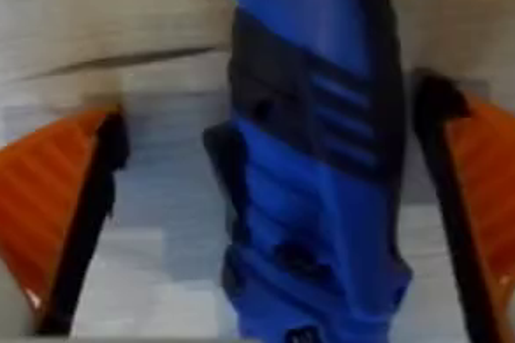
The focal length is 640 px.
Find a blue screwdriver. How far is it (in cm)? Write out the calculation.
Position in the image: (308, 183)
Endpoints: (214, 168), (404, 160)
Apparent size = √((404 − 214)² + (168 − 160)²) = 190 px
Physical size ≈ 5.9 cm
Depth = focal length × physical size ÷ apparent size = 640 × 5.9 ÷ 190 = 19.9 cm
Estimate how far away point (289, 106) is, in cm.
18.8
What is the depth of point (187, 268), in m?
0.232
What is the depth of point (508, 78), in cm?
22.0
